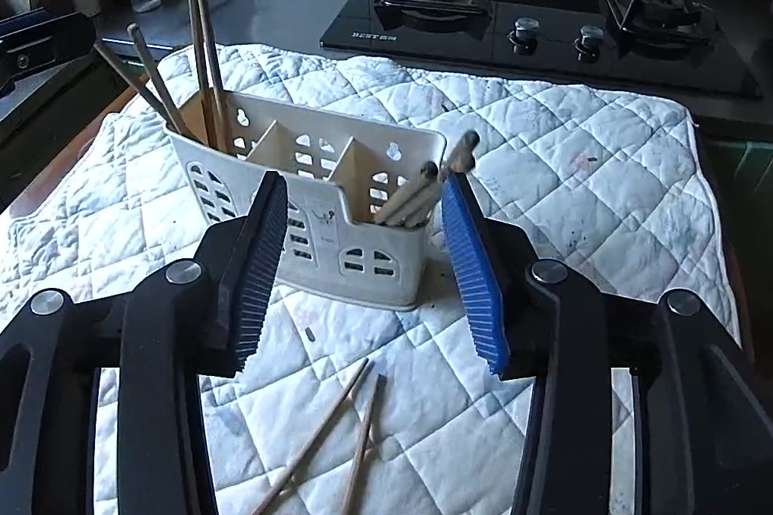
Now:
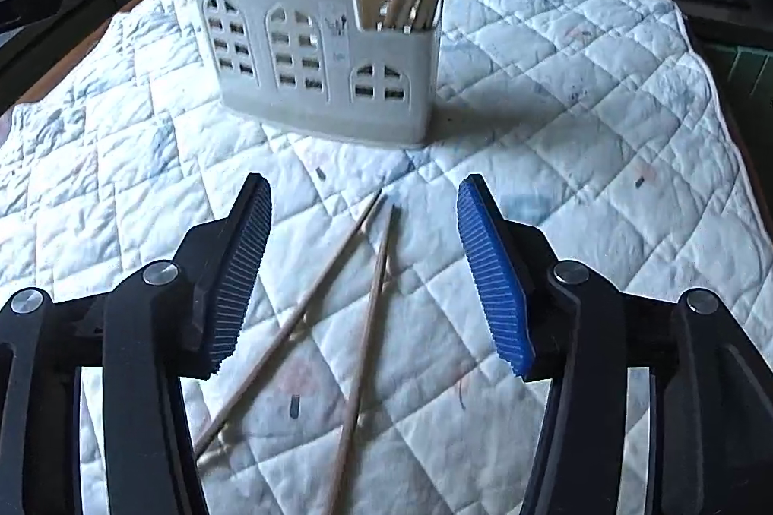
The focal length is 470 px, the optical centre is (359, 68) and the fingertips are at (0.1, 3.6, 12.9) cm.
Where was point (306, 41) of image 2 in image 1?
[294, 222]
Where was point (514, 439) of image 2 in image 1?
out of view
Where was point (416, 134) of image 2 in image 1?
[407, 298]
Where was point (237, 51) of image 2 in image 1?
[225, 213]
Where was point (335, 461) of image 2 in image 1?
out of view
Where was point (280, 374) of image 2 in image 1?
out of view
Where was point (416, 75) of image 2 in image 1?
[407, 259]
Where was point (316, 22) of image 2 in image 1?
[304, 211]
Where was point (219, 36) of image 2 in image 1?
[205, 195]
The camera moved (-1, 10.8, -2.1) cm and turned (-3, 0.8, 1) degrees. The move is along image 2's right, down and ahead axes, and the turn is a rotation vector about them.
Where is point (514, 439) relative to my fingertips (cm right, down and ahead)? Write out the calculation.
Match in image 1: out of view, so can't triangulate
Estimated depth ≈ 17.8 cm
Right of the camera ≈ 8.1 cm
Down from the camera ≈ 19.4 cm
Offset = (right, down, depth) - fingertips = (8.1, 19.4, 17.8) - (0.1, 3.6, 12.9) = (8.0, 15.8, 4.9) cm
Is that point where the fingertips would close? no
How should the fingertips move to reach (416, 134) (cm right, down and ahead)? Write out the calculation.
Match in image 1: (407, 298)
Lens distortion: too large to triangulate
Estimated depth ≈ 35.8 cm
Right of the camera = (x - centre x) · depth / focal length = (416 - 359) · 35.8 / 470 = 4.3 cm
Down from the camera = (y - centre y) · depth / focal length = (134 - 68) · 35.8 / 470 = 5.0 cm
Offset = (right, down, depth) - fingertips = (4.3, 5.0, 35.8) - (0.1, 3.6, 12.9) = (4.2, 1.4, 22.9) cm
Is that point where the fingertips would close? no
